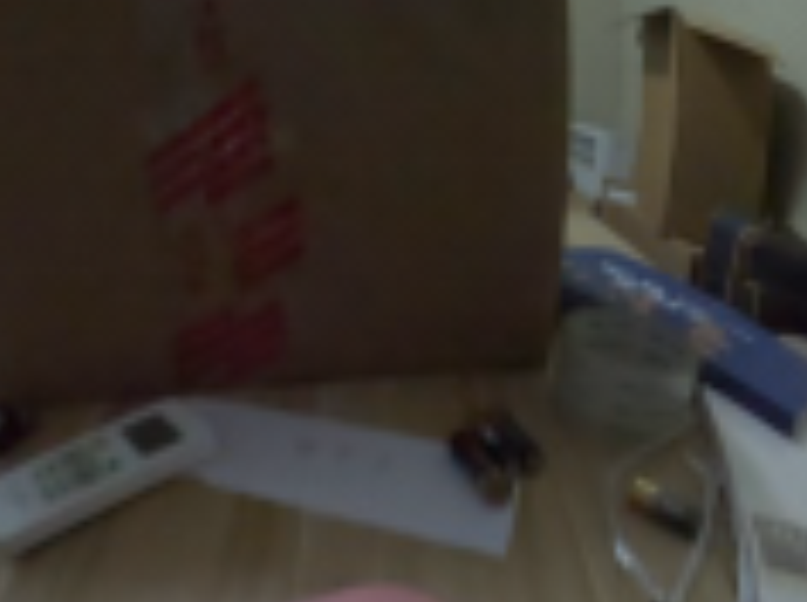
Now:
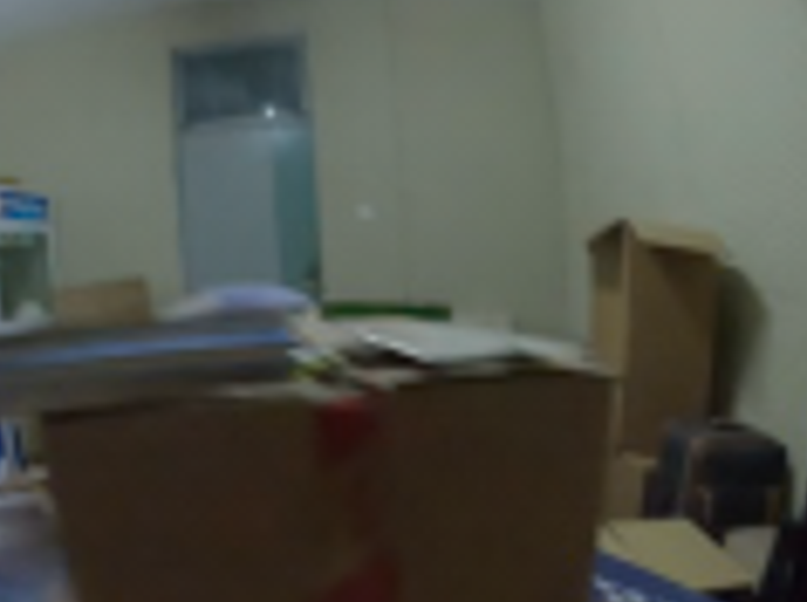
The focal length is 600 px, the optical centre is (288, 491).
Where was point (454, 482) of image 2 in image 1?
[336, 5]
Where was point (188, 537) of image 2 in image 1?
[12, 89]
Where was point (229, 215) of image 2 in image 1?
out of view
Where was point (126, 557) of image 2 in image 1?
out of view
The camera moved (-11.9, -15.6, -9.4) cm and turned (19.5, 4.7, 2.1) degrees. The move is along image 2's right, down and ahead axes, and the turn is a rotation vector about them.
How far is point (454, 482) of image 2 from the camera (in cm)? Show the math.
Match in image 1: (336, 5)
Lens distortion: too large to triangulate
Estimated depth ≈ 40.2 cm
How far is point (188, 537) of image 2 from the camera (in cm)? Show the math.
Match in image 1: (12, 89)
Lens distortion: too large to triangulate
Estimated depth ≈ 39.5 cm
